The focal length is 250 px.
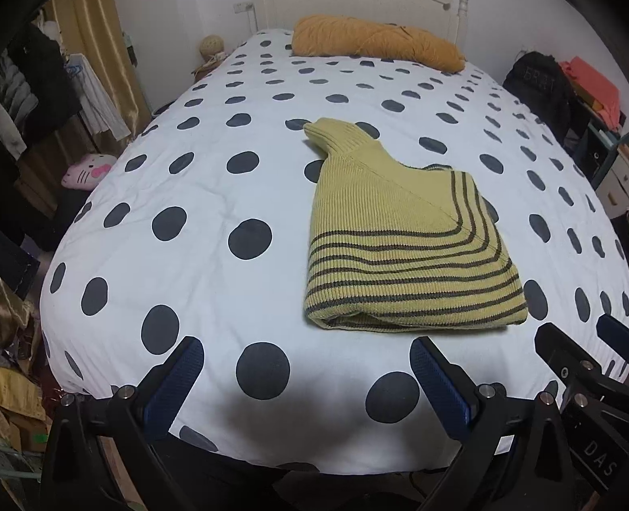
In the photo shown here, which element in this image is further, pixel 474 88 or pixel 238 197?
pixel 474 88

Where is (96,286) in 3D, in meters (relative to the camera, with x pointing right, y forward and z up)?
(-0.334, 0.269, -0.044)

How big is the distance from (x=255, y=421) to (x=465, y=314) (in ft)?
0.80

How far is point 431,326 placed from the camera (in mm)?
219

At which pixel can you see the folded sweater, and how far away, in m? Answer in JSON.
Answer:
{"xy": [404, 241], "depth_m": 0.249}

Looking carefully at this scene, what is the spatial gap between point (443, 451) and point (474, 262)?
0.753 feet

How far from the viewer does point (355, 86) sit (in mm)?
605

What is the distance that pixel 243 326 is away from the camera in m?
0.26

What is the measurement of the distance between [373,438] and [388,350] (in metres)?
0.10

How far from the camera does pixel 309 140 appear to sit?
0.44 m

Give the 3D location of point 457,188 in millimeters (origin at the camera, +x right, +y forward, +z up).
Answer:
(203, 303, 97)

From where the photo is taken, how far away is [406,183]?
11.73 inches

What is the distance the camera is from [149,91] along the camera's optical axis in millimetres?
1332

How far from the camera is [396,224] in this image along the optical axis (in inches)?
10.18

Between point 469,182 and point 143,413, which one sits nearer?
point 143,413

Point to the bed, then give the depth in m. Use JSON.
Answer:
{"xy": [214, 205], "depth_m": 0.356}

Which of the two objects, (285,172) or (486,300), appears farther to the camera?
(285,172)

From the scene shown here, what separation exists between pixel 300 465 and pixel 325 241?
257 millimetres

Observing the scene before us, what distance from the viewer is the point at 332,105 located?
0.52 metres
